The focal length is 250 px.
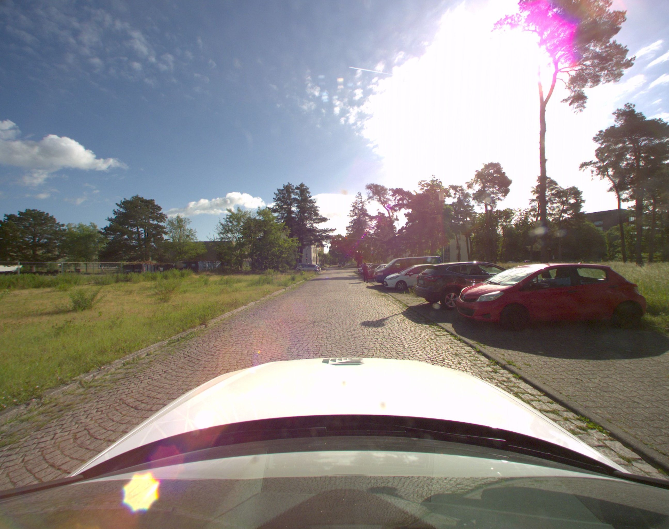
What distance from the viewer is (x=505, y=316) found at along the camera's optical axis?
5646 mm

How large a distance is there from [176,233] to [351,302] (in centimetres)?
6732

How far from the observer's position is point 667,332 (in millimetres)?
5086

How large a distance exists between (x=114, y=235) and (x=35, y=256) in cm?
2808

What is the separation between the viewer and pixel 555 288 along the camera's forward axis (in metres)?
5.74

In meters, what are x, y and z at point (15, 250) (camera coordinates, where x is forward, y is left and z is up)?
(62.38, 80.60, 3.01)

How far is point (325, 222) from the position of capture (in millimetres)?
61781

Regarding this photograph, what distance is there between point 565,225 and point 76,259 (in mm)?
115541

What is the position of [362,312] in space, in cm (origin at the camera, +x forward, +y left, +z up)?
(776, -72, -150)

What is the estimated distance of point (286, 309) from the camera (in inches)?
333

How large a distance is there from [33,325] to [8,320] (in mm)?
1543

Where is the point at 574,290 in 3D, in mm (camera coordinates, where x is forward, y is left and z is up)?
(5688, -5359, -612)

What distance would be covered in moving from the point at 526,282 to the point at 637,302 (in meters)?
2.39

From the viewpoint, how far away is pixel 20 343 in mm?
4848

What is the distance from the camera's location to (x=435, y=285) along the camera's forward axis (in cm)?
843

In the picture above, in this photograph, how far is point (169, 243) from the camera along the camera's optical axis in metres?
59.5

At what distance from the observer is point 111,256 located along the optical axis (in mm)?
55341

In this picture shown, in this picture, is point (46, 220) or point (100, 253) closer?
point (100, 253)

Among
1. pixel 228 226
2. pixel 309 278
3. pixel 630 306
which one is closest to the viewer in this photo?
pixel 630 306

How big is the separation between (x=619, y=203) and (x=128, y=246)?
94.3m

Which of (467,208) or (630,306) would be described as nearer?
(630,306)

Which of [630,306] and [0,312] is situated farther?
[0,312]

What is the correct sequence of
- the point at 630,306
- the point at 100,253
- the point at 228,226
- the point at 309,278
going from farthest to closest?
the point at 100,253
the point at 228,226
the point at 309,278
the point at 630,306
